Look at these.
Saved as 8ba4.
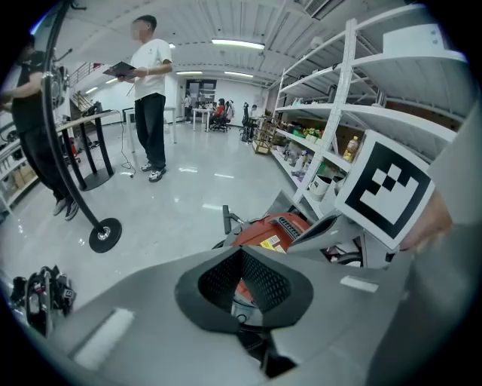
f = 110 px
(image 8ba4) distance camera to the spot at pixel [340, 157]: 0.75 m
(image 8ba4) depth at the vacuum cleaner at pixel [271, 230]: 0.31 m
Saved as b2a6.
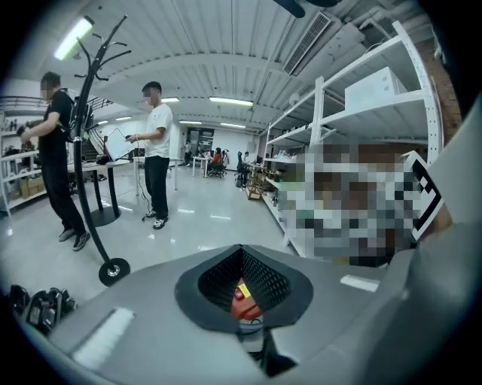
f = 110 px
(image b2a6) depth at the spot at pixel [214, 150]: 5.00 m
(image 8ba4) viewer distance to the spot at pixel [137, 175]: 1.08 m
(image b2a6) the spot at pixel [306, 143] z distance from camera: 1.91 m
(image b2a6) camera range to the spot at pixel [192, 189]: 2.75 m
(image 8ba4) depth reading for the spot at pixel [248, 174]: 1.50 m
